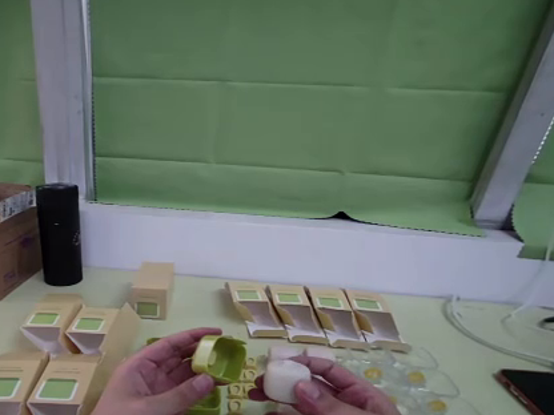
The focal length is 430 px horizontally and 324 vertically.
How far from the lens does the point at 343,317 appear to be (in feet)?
2.044

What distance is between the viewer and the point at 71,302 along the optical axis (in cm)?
53.8

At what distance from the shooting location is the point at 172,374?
0.355 metres

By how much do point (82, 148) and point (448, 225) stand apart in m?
0.678

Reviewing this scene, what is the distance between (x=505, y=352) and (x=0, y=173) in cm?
94.7

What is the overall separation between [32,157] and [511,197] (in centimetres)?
88.4

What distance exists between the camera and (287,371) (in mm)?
332

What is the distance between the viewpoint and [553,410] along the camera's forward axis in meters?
0.531

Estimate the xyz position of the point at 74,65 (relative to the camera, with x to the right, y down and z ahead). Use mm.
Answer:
(-334, -313, 662)

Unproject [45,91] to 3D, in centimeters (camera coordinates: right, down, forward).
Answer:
(-39.5, -26.7, 67.5)

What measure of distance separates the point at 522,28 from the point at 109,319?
0.831 m

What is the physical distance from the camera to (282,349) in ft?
1.722

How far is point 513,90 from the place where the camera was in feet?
2.701

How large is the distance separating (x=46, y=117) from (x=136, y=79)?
180 mm

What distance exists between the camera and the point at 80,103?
2.275 ft

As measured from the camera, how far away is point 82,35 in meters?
0.658

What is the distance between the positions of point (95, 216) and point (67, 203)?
0.388 feet

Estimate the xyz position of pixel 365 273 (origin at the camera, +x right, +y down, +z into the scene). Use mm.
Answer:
(142, 151, 782)
